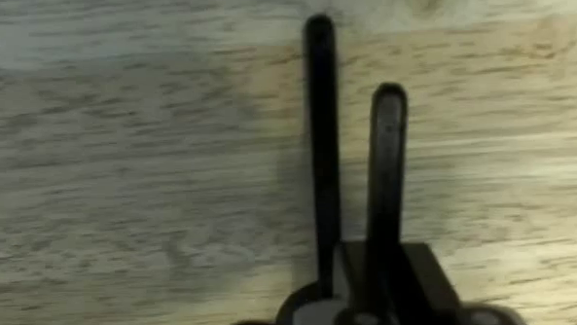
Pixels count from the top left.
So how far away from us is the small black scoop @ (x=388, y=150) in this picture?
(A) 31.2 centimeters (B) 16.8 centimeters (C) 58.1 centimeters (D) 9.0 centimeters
B
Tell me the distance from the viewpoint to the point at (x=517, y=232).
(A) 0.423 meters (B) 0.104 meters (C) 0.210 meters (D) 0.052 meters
C
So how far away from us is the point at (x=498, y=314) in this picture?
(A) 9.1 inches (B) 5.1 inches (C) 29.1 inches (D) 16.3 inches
B
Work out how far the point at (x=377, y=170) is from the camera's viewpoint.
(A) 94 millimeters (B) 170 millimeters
B
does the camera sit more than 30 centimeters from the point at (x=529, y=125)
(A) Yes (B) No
B
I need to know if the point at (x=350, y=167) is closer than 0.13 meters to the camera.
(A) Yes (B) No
B
